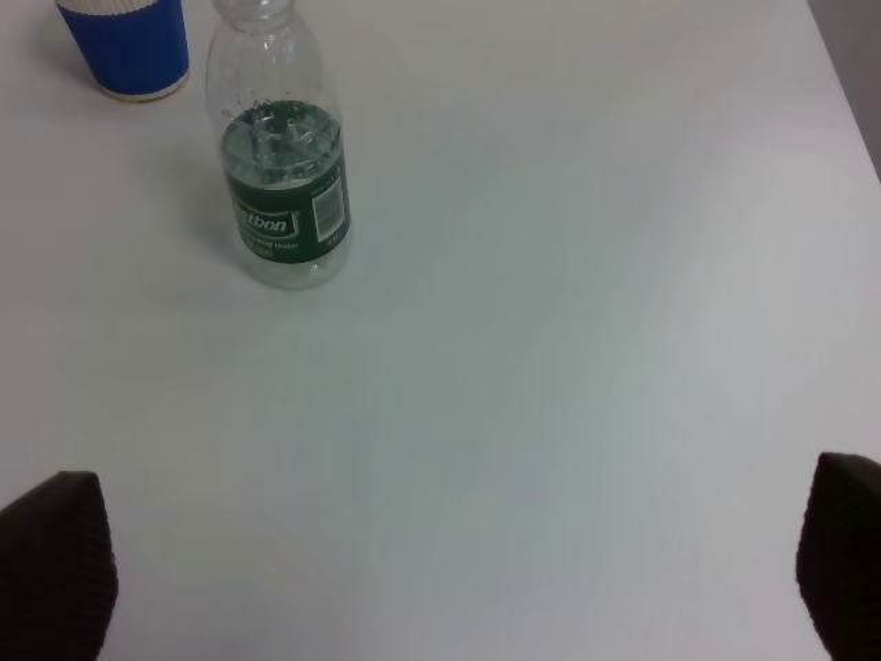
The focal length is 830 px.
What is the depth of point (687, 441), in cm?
39.8
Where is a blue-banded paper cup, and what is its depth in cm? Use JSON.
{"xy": [132, 40], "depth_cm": 49.6}
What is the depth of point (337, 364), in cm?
42.1
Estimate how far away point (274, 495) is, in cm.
37.7
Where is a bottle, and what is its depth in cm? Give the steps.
Position in the image: (273, 109)
Endpoints: (221, 153), (340, 125)
Apparent span = √((340 - 221)² + (153 - 125)²) = 122 px
True span ≈ 5.6 cm
Distance = focal length × true span / apparent span = 830 × 5.6 / 122 = 38.1 cm
